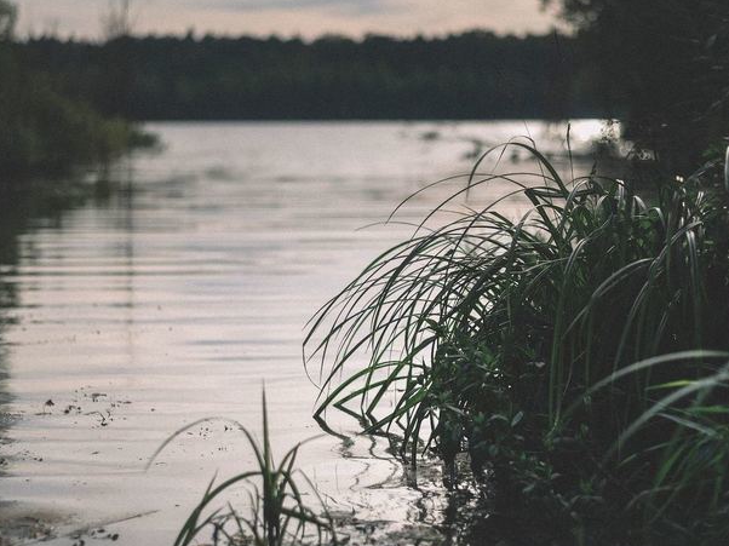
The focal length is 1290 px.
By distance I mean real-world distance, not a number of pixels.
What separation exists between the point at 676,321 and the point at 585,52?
19902 millimetres

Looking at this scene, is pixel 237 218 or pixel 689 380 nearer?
pixel 689 380

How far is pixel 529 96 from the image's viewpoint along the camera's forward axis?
7.63 m

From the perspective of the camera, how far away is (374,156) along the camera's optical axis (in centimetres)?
6154

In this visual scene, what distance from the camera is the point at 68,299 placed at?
38.0 ft

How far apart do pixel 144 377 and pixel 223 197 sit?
20.0 m

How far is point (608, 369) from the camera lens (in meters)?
5.14

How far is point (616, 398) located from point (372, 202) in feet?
67.1

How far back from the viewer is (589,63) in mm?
23538

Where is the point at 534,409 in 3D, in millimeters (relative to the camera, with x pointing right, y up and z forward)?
(687, -553, 5184)

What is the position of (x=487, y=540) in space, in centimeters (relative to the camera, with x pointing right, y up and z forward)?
(43, -94, 451)

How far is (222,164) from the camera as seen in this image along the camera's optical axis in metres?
50.7

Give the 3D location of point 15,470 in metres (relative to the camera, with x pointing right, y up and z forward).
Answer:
(-1.51, -0.85, 5.58)

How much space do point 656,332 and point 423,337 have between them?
3686 mm

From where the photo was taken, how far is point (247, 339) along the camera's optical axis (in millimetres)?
9139

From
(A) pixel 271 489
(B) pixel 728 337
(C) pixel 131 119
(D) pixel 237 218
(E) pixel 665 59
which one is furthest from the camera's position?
(C) pixel 131 119

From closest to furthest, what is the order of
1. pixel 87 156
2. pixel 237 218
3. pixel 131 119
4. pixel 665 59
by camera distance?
pixel 665 59 < pixel 237 218 < pixel 87 156 < pixel 131 119

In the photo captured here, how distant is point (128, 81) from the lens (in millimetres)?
65343

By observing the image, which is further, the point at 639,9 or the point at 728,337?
the point at 639,9

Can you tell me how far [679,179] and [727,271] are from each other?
0.66 m

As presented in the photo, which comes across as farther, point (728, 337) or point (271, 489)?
point (728, 337)

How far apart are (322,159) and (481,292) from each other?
52.1 m

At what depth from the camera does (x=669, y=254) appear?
4.66m
